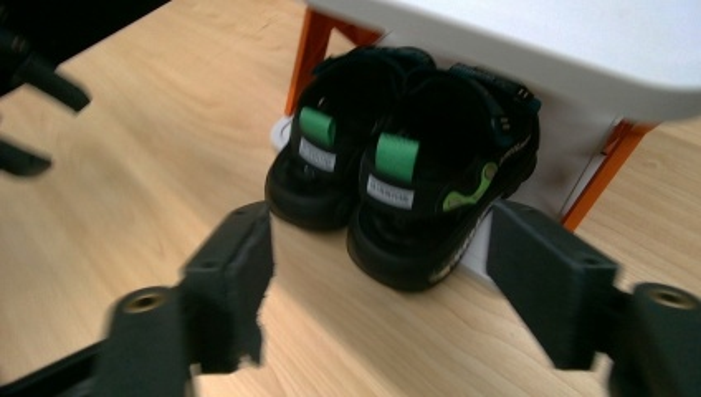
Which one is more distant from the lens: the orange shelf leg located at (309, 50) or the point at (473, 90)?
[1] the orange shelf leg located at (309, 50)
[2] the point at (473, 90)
[1]
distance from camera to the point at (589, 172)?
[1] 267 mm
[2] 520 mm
[1]
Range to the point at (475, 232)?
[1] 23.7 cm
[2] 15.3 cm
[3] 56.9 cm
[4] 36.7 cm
[1]
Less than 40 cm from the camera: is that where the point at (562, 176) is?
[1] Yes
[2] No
[1]
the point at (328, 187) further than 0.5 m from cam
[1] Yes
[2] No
[2]
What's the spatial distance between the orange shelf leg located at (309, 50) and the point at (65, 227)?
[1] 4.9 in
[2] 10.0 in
[2]
